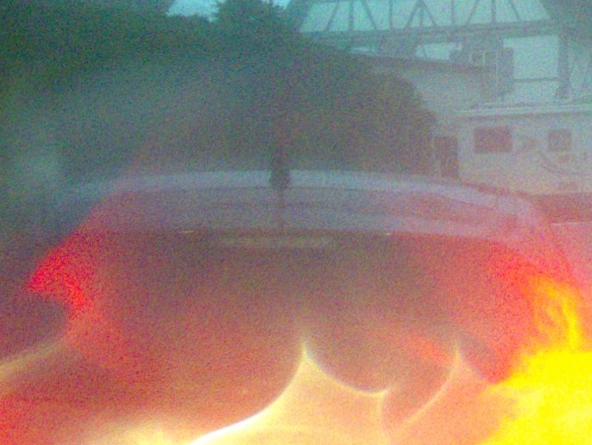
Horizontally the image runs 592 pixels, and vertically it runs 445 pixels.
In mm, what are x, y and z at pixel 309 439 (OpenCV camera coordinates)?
(27, 401, 5597)

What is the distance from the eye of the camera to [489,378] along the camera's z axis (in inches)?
223

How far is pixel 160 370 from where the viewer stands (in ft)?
18.1

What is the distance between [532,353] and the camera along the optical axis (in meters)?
5.56

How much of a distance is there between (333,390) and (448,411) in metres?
0.22

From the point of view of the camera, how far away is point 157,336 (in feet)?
18.5

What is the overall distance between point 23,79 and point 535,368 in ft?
84.9

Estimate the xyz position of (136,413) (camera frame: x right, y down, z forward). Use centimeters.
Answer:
(-29, 35, 554)

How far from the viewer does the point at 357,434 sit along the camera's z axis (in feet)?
18.2

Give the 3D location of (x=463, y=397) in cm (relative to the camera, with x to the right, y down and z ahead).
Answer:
(31, 32, 556)

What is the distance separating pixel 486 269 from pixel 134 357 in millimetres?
692

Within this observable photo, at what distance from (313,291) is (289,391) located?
0.63 feet

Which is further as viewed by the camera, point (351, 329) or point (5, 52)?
point (5, 52)

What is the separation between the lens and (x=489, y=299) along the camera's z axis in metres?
5.64

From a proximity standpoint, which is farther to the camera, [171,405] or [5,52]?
[5,52]

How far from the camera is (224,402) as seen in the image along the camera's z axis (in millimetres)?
5556

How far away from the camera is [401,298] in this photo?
18.7 feet

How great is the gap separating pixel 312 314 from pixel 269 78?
3434cm

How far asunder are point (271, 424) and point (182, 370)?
19 centimetres

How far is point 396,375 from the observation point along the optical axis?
5622 mm

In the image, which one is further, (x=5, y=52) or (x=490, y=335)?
(x=5, y=52)
